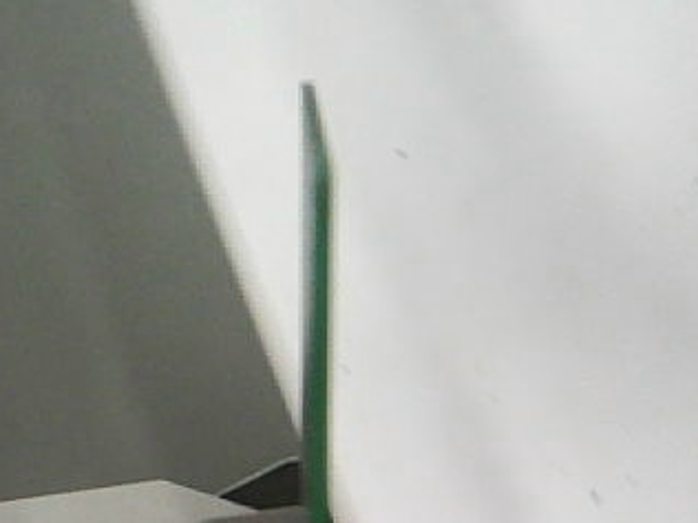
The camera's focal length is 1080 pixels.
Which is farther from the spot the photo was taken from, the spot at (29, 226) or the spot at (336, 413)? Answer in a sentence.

As for the spot at (29, 226) and the spot at (336, 413), the farther away is the spot at (29, 226).

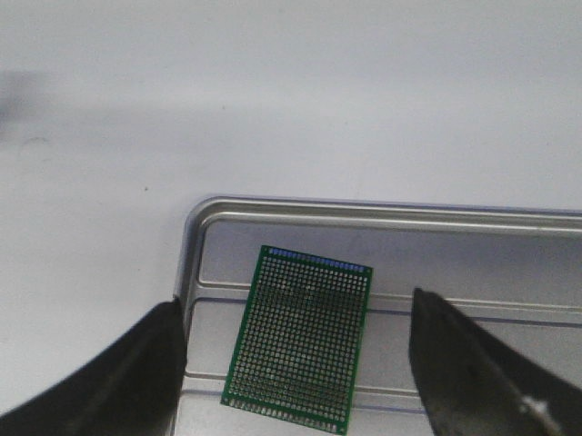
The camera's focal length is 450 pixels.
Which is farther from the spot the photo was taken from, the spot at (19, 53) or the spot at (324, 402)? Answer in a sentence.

As for the spot at (19, 53) and the spot at (324, 402), the farther away is the spot at (19, 53).

